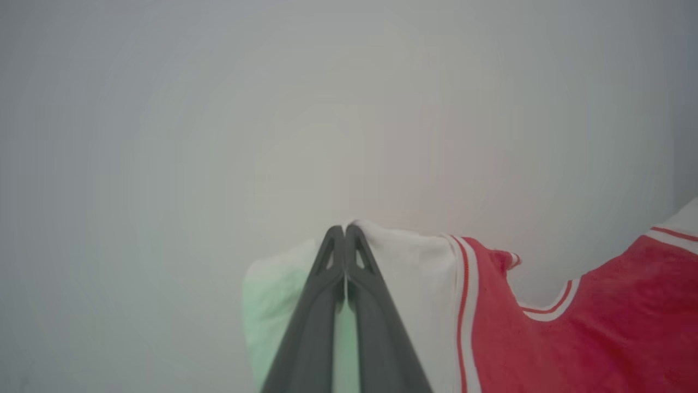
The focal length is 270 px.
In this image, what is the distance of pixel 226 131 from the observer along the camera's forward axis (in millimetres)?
230

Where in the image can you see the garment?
(573,322)
